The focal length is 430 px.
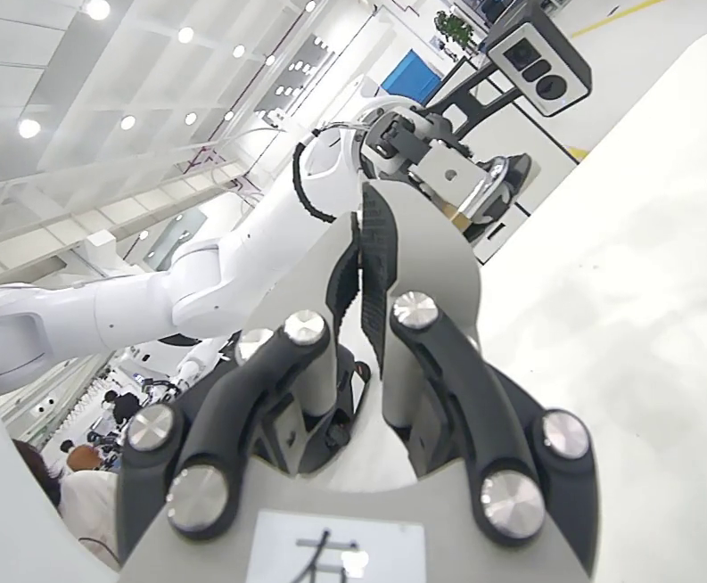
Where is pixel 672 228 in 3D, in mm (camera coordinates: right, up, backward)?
(295, 56, -384)

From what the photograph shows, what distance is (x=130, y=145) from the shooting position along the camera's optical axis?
5058mm

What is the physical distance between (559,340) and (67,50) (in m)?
4.514

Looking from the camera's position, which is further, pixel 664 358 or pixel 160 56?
pixel 160 56

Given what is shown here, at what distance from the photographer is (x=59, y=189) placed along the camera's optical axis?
455.2 cm

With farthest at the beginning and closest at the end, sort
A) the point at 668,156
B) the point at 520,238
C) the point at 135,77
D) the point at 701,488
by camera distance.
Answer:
the point at 135,77, the point at 520,238, the point at 668,156, the point at 701,488

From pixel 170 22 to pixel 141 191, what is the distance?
2.742 meters

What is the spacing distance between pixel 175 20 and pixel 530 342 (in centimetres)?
510.1

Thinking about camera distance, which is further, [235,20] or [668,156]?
[235,20]

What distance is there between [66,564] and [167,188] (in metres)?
6.582

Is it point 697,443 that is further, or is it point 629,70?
point 629,70

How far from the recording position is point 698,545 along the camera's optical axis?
9.20 inches

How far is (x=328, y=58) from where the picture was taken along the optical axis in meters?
5.849

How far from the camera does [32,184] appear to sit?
4139mm

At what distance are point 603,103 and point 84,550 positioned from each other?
11.114 feet

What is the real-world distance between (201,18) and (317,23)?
2.061 m

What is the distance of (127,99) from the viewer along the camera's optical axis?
14.319 ft

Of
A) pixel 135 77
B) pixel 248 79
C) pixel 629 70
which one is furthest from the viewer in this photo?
pixel 248 79

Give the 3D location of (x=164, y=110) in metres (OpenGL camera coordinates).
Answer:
(-2.455, 2.334, -5.098)

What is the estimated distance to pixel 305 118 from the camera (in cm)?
596.8

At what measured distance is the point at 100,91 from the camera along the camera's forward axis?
3931 mm

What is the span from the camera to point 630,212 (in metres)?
0.450

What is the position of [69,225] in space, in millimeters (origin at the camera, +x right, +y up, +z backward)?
(-3607, 799, -5111)
